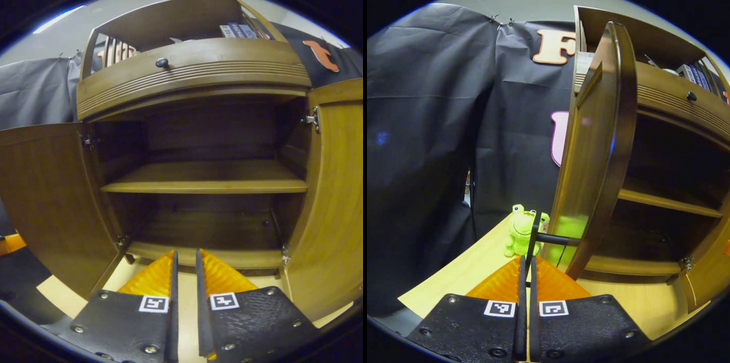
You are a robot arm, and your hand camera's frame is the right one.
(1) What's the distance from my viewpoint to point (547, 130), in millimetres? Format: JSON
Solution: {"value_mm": 644}
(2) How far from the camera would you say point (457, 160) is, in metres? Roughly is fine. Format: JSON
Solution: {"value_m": 0.58}
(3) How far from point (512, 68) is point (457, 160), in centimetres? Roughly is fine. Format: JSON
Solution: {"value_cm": 55}
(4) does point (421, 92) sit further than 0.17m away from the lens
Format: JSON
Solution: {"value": true}
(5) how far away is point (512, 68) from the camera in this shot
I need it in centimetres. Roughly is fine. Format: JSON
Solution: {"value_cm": 59}
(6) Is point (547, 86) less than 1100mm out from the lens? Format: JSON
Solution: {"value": true}
